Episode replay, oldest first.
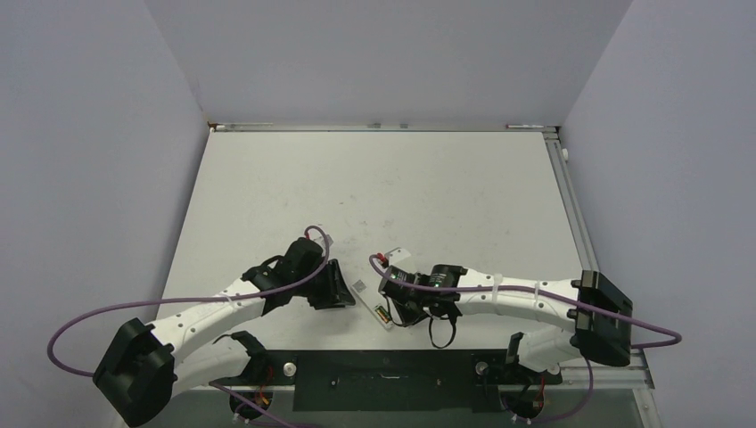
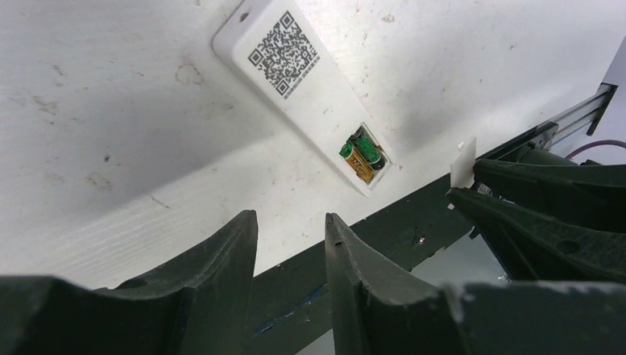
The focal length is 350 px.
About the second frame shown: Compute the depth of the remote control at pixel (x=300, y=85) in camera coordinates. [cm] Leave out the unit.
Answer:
16.0
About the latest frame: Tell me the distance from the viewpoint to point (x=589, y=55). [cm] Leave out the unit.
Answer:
45.2
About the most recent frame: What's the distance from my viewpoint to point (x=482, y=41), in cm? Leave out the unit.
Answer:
28.0
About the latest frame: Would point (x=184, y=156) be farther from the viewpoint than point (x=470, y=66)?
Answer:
No
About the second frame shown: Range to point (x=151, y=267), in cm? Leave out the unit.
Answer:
18.2
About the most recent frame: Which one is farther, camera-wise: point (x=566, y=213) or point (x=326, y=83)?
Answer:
point (x=566, y=213)
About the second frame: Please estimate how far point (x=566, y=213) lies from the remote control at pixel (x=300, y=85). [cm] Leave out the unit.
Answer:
16.9
